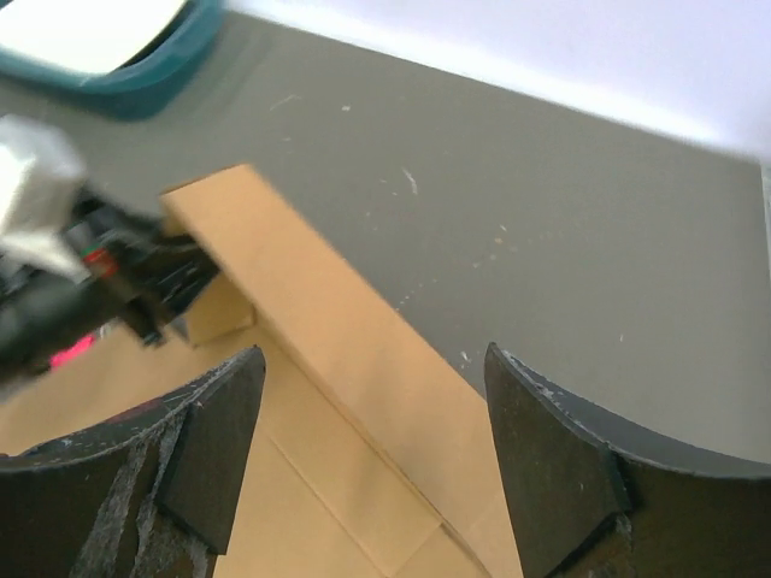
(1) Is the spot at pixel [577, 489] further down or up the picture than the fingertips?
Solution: down
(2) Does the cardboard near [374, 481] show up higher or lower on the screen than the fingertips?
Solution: lower
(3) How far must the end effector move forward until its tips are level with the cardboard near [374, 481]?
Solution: about 55 mm
